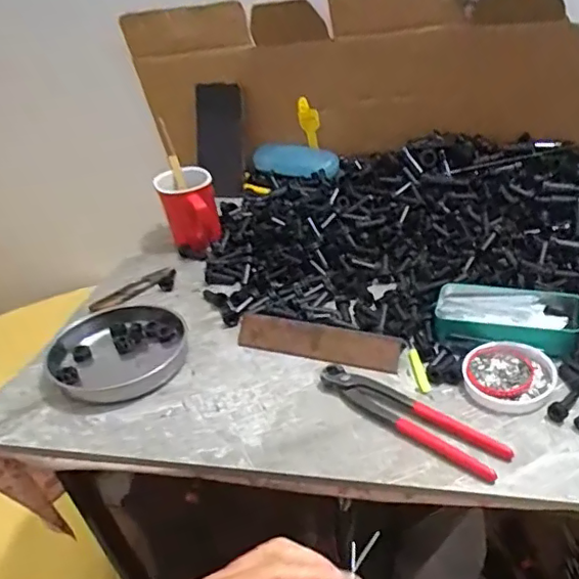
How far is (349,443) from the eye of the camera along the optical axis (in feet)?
1.725

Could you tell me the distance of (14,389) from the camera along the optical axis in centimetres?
67.7

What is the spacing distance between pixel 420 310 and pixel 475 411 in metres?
0.165

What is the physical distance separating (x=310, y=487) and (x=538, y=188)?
0.554m

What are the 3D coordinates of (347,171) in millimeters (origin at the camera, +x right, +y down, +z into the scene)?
(94, -182, 930)

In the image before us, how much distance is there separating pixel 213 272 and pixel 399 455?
40.7 centimetres

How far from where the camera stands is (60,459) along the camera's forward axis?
0.590 m

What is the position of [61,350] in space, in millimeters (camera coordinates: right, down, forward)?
(-266, 76, 740)

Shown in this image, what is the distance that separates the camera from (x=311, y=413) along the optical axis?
0.568 m

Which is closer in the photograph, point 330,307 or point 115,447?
point 115,447

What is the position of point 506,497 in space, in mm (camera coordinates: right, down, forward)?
(181, 173, 451)

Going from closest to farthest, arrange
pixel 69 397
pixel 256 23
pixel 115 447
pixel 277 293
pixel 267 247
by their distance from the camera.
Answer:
pixel 115 447 → pixel 69 397 → pixel 277 293 → pixel 267 247 → pixel 256 23

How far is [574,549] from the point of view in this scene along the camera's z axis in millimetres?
1146

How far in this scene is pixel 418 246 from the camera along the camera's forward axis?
76.9cm

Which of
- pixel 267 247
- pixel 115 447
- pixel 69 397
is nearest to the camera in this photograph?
pixel 115 447

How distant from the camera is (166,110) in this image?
113.9 cm

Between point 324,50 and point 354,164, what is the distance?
0.187 metres

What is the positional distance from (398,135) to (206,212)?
1.368ft

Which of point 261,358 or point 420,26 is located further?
point 420,26

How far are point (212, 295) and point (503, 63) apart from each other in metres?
0.550

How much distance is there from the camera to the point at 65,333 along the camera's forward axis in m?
0.730

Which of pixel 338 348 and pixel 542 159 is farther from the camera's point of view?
pixel 542 159

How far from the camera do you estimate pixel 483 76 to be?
90.6 cm
